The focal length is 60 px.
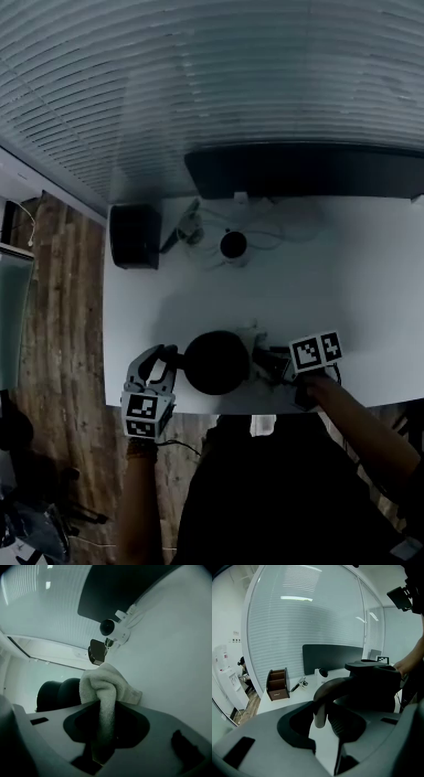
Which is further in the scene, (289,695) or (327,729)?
(289,695)

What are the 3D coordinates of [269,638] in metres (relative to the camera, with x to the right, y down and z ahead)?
(-0.336, -0.228, 0.344)

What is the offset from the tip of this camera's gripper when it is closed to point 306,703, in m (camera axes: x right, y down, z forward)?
(-0.029, -0.006, -0.023)

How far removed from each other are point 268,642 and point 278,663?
0.549 feet

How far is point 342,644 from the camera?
60.4 centimetres

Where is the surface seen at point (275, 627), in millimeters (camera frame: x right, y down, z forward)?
(-299, -300, 335)

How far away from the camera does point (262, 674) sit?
39.7 cm

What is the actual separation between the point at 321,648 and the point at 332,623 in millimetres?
283

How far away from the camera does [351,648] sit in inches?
24.39

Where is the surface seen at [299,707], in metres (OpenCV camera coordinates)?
(-0.023, 0.045, 0.069)

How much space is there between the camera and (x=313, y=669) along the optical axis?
0.52m

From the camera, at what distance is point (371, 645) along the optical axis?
857mm

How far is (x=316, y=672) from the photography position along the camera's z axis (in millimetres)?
527

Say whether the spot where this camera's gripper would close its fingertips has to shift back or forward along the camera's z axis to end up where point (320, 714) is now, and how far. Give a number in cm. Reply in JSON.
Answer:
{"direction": "back", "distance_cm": 2.2}

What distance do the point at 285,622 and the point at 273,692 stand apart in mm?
458

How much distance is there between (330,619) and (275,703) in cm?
73.2

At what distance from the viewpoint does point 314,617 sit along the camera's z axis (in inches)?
16.15

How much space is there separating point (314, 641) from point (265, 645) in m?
0.37

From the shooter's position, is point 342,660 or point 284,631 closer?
point 284,631

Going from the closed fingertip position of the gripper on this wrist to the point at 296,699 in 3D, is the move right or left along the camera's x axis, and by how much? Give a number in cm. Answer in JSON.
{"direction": "left", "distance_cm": 12.5}

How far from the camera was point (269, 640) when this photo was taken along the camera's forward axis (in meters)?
0.35

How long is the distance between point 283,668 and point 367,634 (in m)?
1.18

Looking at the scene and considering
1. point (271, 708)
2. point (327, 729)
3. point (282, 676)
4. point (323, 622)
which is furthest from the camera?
point (323, 622)

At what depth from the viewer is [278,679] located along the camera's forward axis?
1.102ft

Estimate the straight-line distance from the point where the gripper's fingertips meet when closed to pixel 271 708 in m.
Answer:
0.29

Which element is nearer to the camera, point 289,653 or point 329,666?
point 289,653

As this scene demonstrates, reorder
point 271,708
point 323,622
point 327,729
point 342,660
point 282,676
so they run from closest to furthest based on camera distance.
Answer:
point 327,729 → point 271,708 → point 282,676 → point 323,622 → point 342,660
